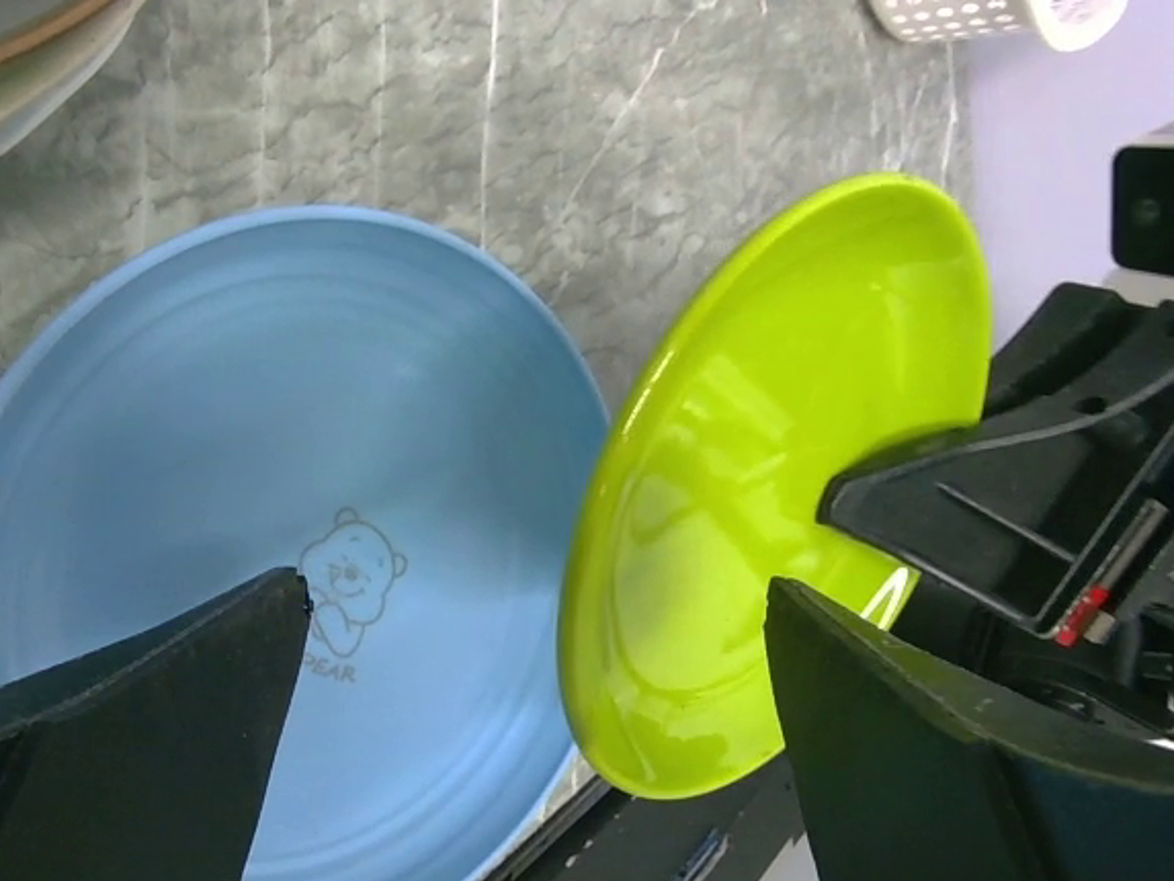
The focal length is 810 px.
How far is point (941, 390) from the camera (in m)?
0.21
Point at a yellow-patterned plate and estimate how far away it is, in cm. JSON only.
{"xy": [830, 347], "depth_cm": 18.8}
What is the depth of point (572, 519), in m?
0.28
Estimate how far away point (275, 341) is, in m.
0.21
